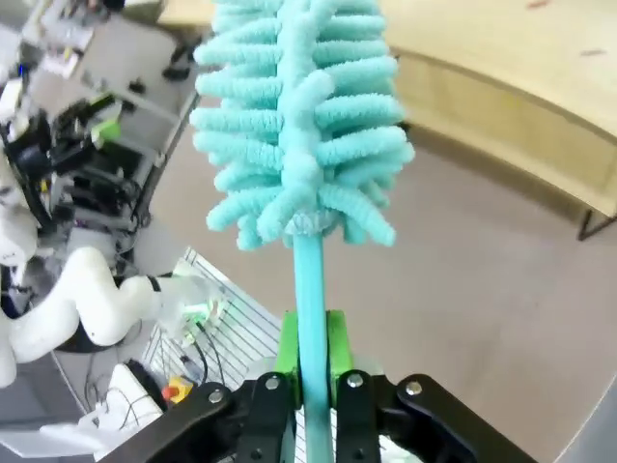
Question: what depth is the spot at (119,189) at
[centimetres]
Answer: approximately 211 centimetres

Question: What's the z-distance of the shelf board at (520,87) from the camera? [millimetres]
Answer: approximately 253 millimetres

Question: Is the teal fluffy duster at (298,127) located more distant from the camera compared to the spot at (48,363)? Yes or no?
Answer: no

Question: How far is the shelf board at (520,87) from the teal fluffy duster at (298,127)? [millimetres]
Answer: approximately 261 millimetres

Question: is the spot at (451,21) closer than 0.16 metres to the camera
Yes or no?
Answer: no

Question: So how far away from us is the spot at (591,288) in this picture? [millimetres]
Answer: approximately 454 millimetres

